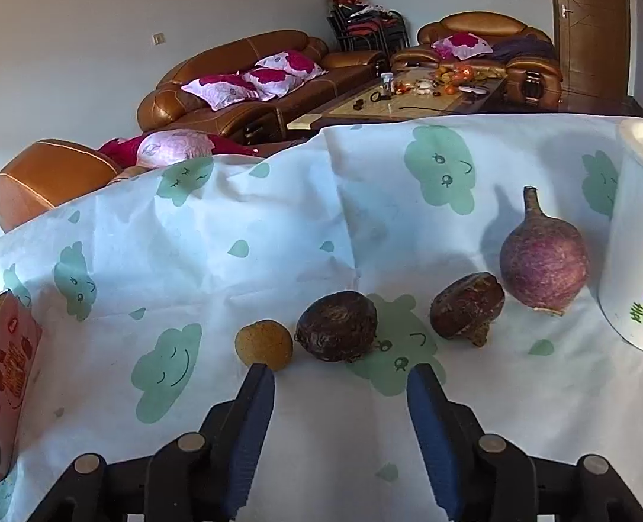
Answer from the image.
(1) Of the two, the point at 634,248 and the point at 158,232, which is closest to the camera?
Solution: The point at 634,248 is nearer the lens.
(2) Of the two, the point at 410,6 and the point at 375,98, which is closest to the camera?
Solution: The point at 375,98 is nearer the lens.
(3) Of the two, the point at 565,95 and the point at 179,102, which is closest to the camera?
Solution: The point at 179,102 is nearer the lens.
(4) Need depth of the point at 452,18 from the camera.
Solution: Around 291 cm.
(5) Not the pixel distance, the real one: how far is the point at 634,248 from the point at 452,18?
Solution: Somewhere around 391 cm.
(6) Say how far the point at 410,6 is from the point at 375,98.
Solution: approx 267 cm
